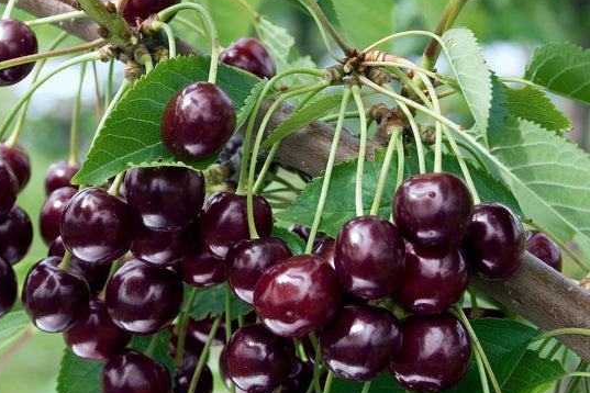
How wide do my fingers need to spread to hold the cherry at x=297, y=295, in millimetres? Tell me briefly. The cherry at x=297, y=295 measures 24mm across.
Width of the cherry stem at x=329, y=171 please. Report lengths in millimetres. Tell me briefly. Width-wise, the cherry stem at x=329, y=171 comes in at 2mm.
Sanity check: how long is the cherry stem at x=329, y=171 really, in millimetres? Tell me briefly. At full length, the cherry stem at x=329, y=171 measures close to 48mm.
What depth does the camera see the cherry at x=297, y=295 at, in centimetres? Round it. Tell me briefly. The estimated depth of the cherry at x=297, y=295 from the camera is 31cm.
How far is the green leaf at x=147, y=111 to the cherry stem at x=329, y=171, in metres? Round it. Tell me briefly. Between the green leaf at x=147, y=111 and the cherry stem at x=329, y=171, the distance is 0.05m.
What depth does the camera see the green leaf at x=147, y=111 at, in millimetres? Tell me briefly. The distance between the lens and the green leaf at x=147, y=111 is 336mm.
